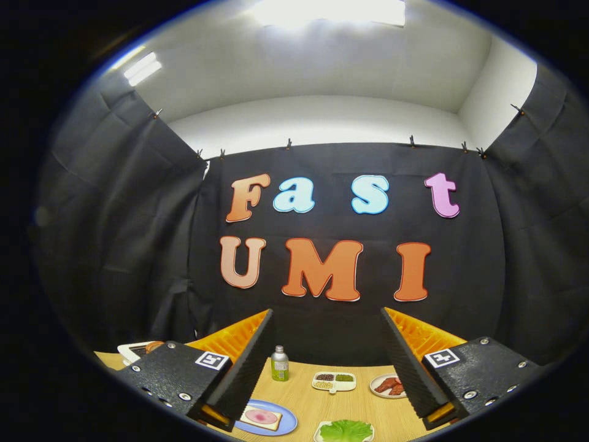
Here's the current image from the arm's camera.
**Question:** Of the two, the small green bottle at (x=280, y=363) and the surface at (x=317, y=231), which is closest to the camera?
**Answer:** The small green bottle at (x=280, y=363).

**Question:** Of the two, the surface at (x=189, y=310) and the surface at (x=360, y=112), which is closest to the camera?
**Answer:** The surface at (x=189, y=310).

**Question:** Of the two, the surface at (x=314, y=188) and the surface at (x=252, y=90), which is closest to the camera?
**Answer:** The surface at (x=314, y=188).

**Question:** need distance the surface at (x=212, y=301) to the small green bottle at (x=280, y=363)
**Answer:** 29.2 inches.

**Question:** What's the depth to the surface at (x=212, y=301)?
**Answer:** 43.8 inches.

